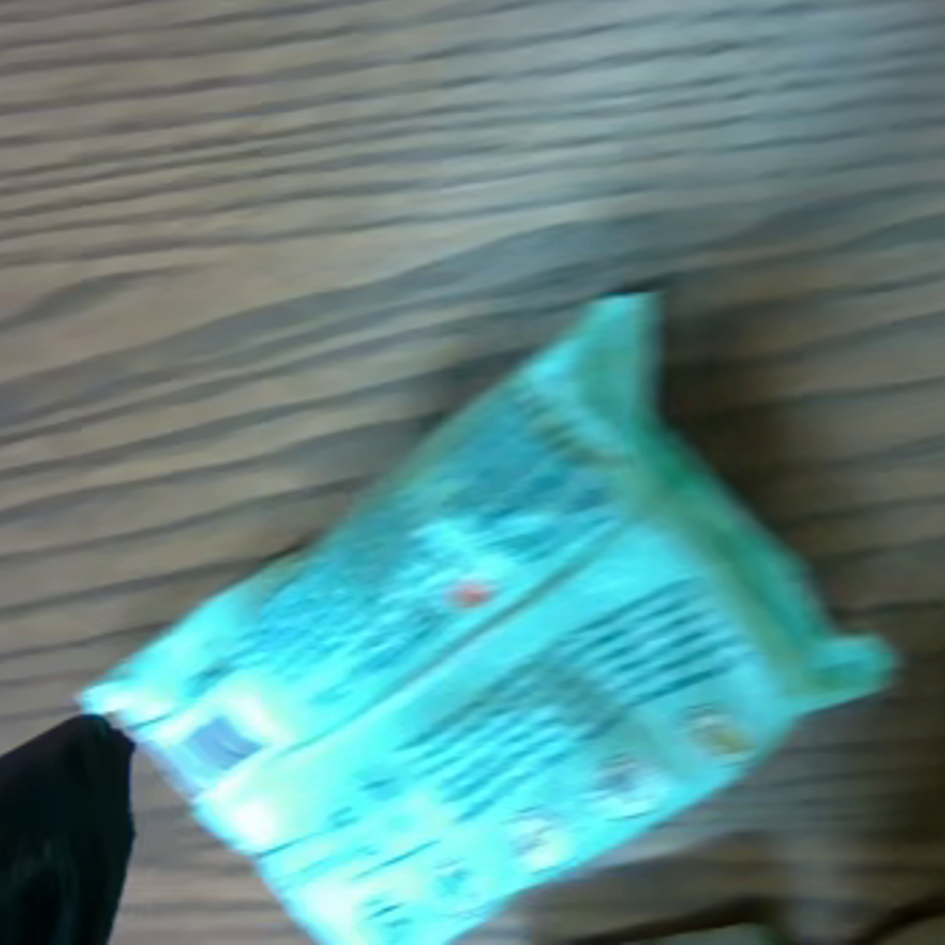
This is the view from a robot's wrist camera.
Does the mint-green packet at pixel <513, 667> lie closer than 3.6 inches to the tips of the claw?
yes
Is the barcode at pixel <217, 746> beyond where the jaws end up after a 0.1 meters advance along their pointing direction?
no
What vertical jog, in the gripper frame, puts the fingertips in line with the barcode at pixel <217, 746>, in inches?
down 1.7 inches
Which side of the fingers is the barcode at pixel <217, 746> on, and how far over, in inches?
left 2.7 inches
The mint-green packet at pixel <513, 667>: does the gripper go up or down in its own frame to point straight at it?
down
